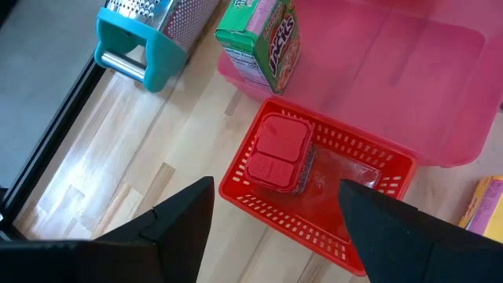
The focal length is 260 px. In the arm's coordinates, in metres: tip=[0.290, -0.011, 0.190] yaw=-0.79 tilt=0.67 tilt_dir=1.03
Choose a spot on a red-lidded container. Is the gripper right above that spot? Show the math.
Red-lidded container: pixel (274, 149)
Where the gripper would land: (295, 209)
Error right in the image ≈ -0.012 m
Error up in the image ≈ 0.047 m
Image right, in the arm's axes = (cos(yaw), sin(yaw)) = (cos(-0.79), sin(-0.79)) = (0.704, -0.710)
Image up, in the arm's axes = (-sin(yaw), cos(yaw)) = (0.710, 0.704)
Move = error right × image right + error up × image up = -0.012 × (0.704, -0.710) + 0.047 × (0.710, 0.704) = (0.025, 0.042) m
Goal = tip + move = (0.290, -0.011) + (0.025, 0.042) = (0.315, 0.031) m
Length of the move = √(0.025² + 0.042²) = 0.049 m
Lined up (within 0.02 m)? 0.049 ≥ 0.02, so no
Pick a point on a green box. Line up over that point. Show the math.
Green box: pixel (263, 43)
Where the gripper would land: (295, 209)
Error right in the image ≈ -0.016 m
Error up in the image ≈ 0.137 m
Image right, in the arm's axes = (cos(yaw), sin(yaw)) = (cos(-0.79), sin(-0.79)) = (0.704, -0.710)
Image up, in the arm's axes = (-sin(yaw), cos(yaw)) = (0.710, 0.704)
Move = error right × image right + error up × image up = -0.016 × (0.704, -0.710) + 0.137 × (0.710, 0.704) = (0.086, 0.108) m
Goal = tip + move = (0.290, -0.011) + (0.086, 0.108) = (0.376, 0.097) m
Length of the move = √(0.086² + 0.108²) = 0.138 m
Lined up to begin with (within 0.02 m)? 0.138 ≥ 0.02, so no
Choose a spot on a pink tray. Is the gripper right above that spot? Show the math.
Pink tray: pixel (409, 79)
Where the gripper would land: (295, 209)
Error right in the image ≈ 0.137 m
Error up in the image ≈ 0.141 m
Image right, in the arm's axes = (cos(yaw), sin(yaw)) = (cos(-0.79), sin(-0.79)) = (0.704, -0.710)
Image up, in the arm's axes = (-sin(yaw), cos(yaw)) = (0.710, 0.704)
Move = error right × image right + error up × image up = 0.137 × (0.704, -0.710) + 0.141 × (0.710, 0.704) = (0.197, 0.002) m
Goal = tip + move = (0.290, -0.011) + (0.197, 0.002) = (0.487, -0.009) m
Length of the move = √(0.197² + 0.002²) = 0.197 m
Lined up (within 0.02 m)? 0.197 ≥ 0.02, so no
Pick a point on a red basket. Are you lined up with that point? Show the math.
Red basket: pixel (369, 170)
Where the gripper would land: (295, 209)
Error right in the image ≈ 0.082 m
Error up in the image ≈ 0.039 m
Image right, in the arm's axes = (cos(yaw), sin(yaw)) = (cos(-0.79), sin(-0.79)) = (0.704, -0.710)
Image up, in the arm's axes = (-sin(yaw), cos(yaw)) = (0.710, 0.704)
Move = error right × image right + error up × image up = 0.082 × (0.704, -0.710) + 0.039 × (0.710, 0.704) = (0.085, -0.031) m
Goal = tip + move = (0.290, -0.011) + (0.085, -0.031) = (0.375, -0.042) m
Length of the move = √(0.085² + (-0.031)²) = 0.090 m
Lined up (within 0.02 m)? 0.090 ≥ 0.02, so no
